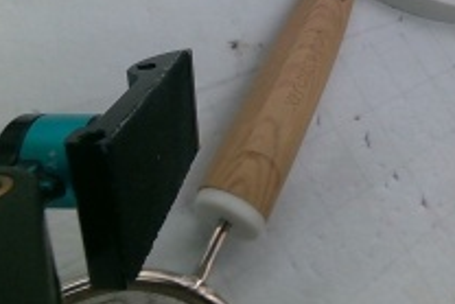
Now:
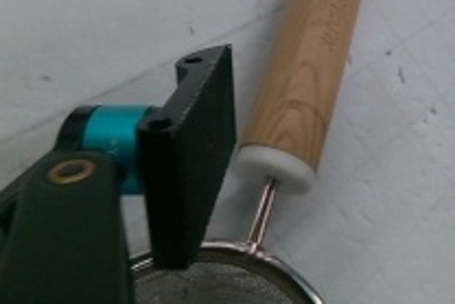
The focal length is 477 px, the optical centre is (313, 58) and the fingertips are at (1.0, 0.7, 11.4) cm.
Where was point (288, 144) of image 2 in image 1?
[242, 190]
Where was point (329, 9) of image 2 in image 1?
[297, 73]
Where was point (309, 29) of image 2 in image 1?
[276, 88]
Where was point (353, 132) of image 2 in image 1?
[312, 188]
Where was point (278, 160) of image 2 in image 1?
[231, 204]
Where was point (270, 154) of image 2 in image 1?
[224, 197]
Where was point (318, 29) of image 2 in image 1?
[284, 89]
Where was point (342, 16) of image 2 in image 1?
[309, 80]
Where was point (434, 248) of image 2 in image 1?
out of view
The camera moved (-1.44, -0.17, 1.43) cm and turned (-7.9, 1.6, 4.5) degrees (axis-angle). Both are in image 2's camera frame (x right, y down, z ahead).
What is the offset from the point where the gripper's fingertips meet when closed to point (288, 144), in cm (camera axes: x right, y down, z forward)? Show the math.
Same point in image 1: (242, 190)
Lens distortion: small
Without the rotation = (242, 190) rotated by (7.9, -1.6, -4.5) degrees = (238, 127)
Shift in x = 238 − 288 = -50 px
Pixels from centre = 238 − 313 = -75 px
Depth = (focal length × move right − pixels from centre × move ahead) / shift = (477 × (-1.44) − (-75) × 1.43) / (-50) = (-686.88 − (-107.25)) / (-50) = -579.63 / (-50) = 11.6 cm
Right of the camera = (x − centre x) × depth / focal length = (288 − 313) × 11.6 / 477 = -0.6 cm
Down from the camera = (y − centre y) × depth / focal length = (144 − 58) × 11.6 / 477 = 2.1 cm
Offset = (right, down, depth) − fingertips = (-0.6, 2.1, 11.6) − (1.0, 0.7, 11.4) = (-1.6, 1.4, 0.2) cm
Between the fingers? maybe
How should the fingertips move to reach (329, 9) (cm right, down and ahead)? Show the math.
Same point in image 1: (297, 73)
Lens distortion: small
Without the rotation = (297, 73) rotated by (7.9, -1.6, -4.5) degrees = (282, 9)
Shift in x = 282 − 329 = -47 px
Pixels from centre = 282 − 313 = -31 px
Depth = (focal length × move right − pixels from centre × move ahead) / shift = (477 × (-1.44) − (-31) × 1.43) / (-47) = (-686.88 − (-44.33)) / (-47) = -642.55 / (-47) = 13.7 cm
Right of the camera = (x − centre x) × depth / focal length = (329 − 313) × 13.7 / 477 = 0.5 cm
Down from the camera = (y − centre y) × depth / focal length = (9 − 58) × 13.7 / 477 = -1.4 cm
Offset = (right, down, depth) − fingertips = (0.5, -1.4, 13.7) − (1.0, 0.7, 11.4) = (-0.5, -2.1, 2.3) cm
Between the fingers? no
